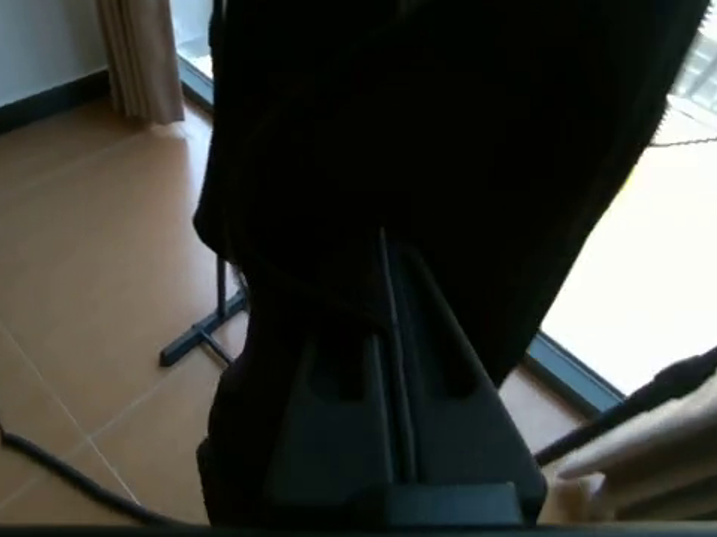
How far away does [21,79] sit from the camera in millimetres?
1417

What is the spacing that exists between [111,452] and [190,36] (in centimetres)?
149.8

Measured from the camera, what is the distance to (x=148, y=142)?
1669mm

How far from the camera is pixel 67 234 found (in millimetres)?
1370

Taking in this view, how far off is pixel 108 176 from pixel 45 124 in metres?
0.308

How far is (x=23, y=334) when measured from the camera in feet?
3.864

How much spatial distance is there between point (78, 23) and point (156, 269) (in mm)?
803

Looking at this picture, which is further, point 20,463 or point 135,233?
point 135,233

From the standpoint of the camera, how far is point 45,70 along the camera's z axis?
145.6 cm

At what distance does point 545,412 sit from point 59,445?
1279mm

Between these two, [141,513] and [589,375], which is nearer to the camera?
[141,513]

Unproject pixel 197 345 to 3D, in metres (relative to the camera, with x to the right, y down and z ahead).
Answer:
(-0.442, 0.210, 1.314)

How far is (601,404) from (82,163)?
1.745m

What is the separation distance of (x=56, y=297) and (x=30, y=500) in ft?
1.671

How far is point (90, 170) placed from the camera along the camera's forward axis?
1522mm

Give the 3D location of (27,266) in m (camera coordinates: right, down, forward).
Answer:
(-0.910, -0.006, 1.281)

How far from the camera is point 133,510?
41.09 inches

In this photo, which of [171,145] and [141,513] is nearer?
[141,513]

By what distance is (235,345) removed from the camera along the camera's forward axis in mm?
1355

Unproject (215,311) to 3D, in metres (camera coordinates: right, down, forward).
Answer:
(-0.417, 0.123, 1.399)

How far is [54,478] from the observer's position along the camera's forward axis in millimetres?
1031
